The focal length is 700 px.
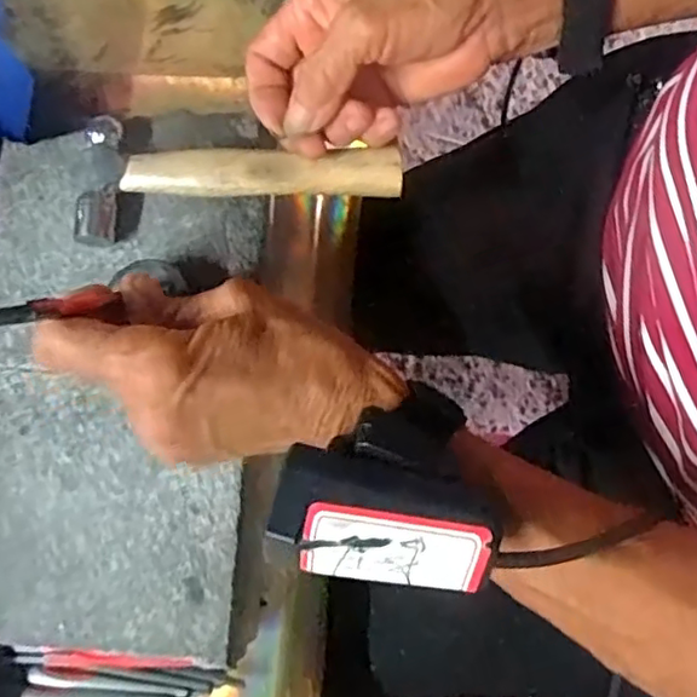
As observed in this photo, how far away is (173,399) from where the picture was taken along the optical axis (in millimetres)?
230

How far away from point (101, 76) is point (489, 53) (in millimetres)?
250

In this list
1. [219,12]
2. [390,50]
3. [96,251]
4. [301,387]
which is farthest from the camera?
[219,12]

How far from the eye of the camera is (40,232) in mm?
340

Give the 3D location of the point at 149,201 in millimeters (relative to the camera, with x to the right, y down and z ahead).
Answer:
(-95, -71, 338)

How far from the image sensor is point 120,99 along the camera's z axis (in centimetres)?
41.5

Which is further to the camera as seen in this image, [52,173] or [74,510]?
[52,173]

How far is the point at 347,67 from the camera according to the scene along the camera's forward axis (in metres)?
0.276

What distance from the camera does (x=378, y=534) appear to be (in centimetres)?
20.7

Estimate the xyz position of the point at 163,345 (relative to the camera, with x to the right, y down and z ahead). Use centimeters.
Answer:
(-5.8, -0.2, 22.8)

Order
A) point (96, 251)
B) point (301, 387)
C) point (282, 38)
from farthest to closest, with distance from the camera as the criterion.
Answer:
point (96, 251), point (282, 38), point (301, 387)

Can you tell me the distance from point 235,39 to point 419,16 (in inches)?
7.52

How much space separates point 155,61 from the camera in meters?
0.422

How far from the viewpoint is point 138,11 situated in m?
0.429

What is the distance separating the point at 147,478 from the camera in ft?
1.025

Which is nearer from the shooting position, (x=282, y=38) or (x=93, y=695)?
(x=282, y=38)

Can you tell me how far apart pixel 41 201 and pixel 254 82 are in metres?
0.121

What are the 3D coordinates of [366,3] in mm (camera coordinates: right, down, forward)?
(7, -135, 264)

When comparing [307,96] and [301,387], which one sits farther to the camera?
[307,96]

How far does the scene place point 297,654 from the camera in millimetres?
363

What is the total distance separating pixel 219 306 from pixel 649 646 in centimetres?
18.5

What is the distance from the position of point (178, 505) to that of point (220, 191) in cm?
14.1
